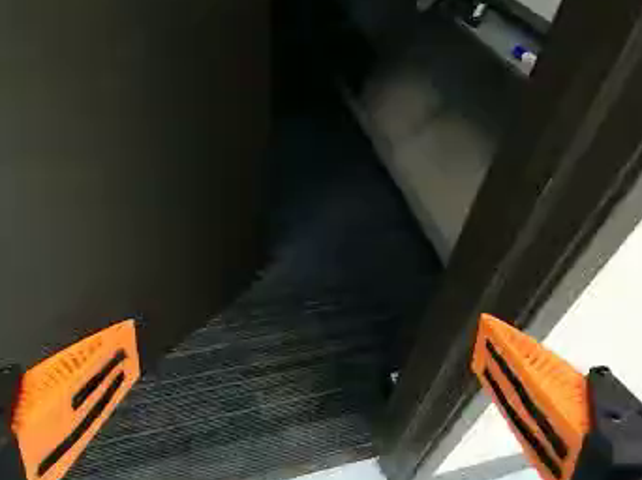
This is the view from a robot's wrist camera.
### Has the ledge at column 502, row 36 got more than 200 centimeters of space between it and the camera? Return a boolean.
false

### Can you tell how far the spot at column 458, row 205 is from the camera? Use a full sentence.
The spot at column 458, row 205 appears at a camera distance of 127.2 centimeters.

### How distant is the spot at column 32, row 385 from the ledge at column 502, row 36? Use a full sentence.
In the real scene, the ledge at column 502, row 36 and the spot at column 32, row 385 are separated by 93.8 centimeters, point to point.

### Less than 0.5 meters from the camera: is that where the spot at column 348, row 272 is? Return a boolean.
false

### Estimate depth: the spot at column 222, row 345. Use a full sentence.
Looking through the camera, the spot at column 222, row 345 is about 107.1 centimeters away.

